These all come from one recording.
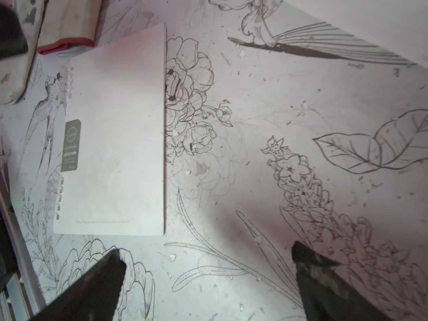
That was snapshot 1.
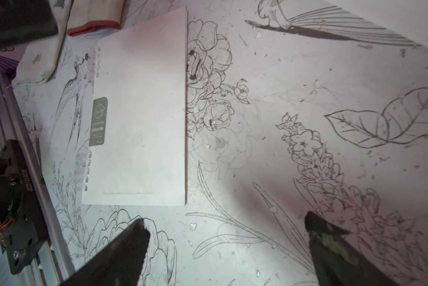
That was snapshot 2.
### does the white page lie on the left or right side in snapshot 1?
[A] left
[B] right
A

